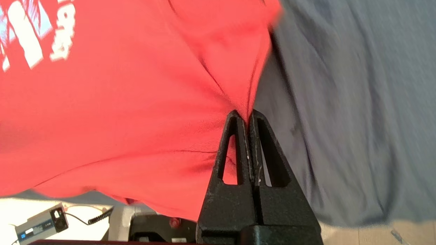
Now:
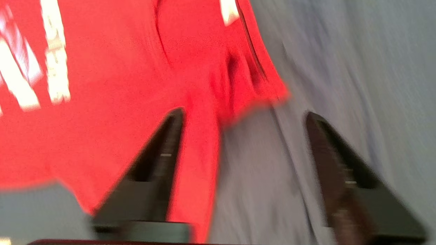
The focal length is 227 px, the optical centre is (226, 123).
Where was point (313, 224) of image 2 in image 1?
[311, 164]
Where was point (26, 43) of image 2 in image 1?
[39, 3]
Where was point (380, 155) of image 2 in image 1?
[377, 90]
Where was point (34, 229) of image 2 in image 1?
hidden
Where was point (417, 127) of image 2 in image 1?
[416, 60]
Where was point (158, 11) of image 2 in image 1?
out of view
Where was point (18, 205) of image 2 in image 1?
hidden
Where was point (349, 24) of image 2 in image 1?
out of view
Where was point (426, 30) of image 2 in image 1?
out of view
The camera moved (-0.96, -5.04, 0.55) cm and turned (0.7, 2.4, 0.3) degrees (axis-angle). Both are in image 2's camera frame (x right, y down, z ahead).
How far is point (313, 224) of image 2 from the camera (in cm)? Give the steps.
In image 1: (311, 164)
Lens distortion: small
Corrected for the turn = (311, 164) rotated by (-0.7, -2.4, -0.3) degrees = (301, 166)
Shift in y = 166 - 224 = -58 px
Pixels from centre = 166 - 123 = 43 px
Depth = (focal length * move down - pixels from centre * move ahead) / shift = (227 * (-5.04) - 43 * 0.55) / (-58) = (-1144.08 - 23.65) / (-58) = -1167.73 / (-58) = 20.1 cm
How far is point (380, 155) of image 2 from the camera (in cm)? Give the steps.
In image 1: (377, 90)
Lens distortion: small
Corrected for the turn = (377, 90) rotated by (-0.7, -2.4, -0.3) degrees = (363, 93)
Shift in y = 93 - 155 = -62 px
Pixels from centre = 93 - 123 = -30 px
Depth = (focal length * move down - pixels from centre * move ahead) / shift = (227 * (-5.04) - (-30) * 0.55) / (-62) = (-1144.08 - (-16.5)) / (-62) = -1127.58 / (-62) = 18.2 cm
